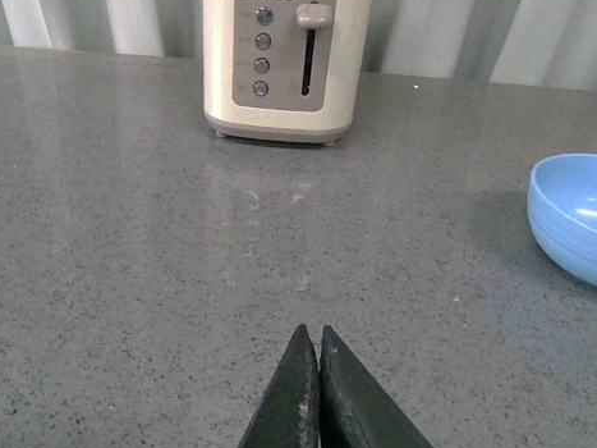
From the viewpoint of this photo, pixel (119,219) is 38.2 cm away.
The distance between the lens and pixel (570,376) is 29.3 cm.
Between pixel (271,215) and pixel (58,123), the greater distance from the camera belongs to pixel (58,123).
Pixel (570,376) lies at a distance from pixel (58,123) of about 50.6 cm.
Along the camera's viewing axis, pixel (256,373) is 27.2 cm out.
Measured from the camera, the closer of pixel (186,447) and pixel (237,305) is pixel (186,447).
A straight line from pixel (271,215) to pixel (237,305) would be 10.9 cm long.
